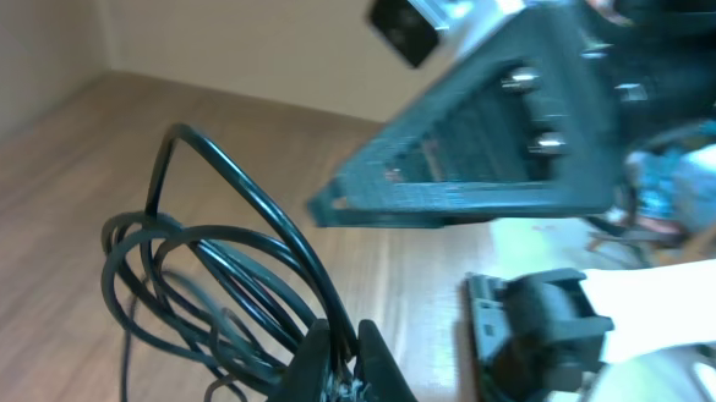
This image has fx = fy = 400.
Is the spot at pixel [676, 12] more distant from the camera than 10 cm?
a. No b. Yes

b.

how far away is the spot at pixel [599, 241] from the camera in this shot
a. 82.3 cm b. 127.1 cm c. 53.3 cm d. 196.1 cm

d.

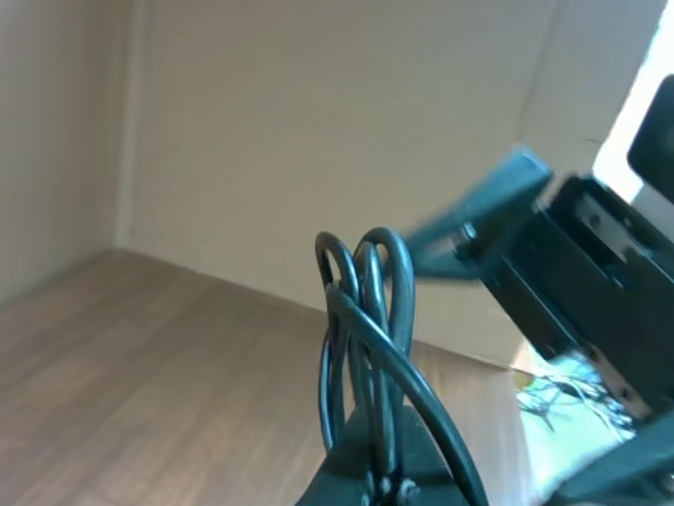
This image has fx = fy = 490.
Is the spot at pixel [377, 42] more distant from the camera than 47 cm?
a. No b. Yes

b.

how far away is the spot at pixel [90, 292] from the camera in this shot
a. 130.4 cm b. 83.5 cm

b.

